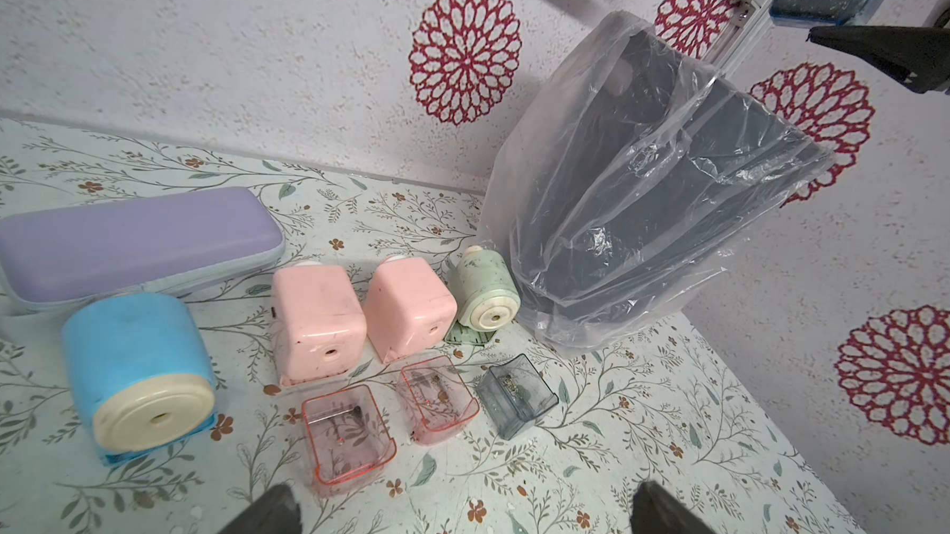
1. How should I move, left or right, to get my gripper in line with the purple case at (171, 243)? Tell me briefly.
Left.
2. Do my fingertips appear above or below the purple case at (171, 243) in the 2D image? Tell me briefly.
The fingertips appear below the purple case at (171, 243) in the 2D image.
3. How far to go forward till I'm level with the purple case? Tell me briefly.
192 mm in the pointing direction.
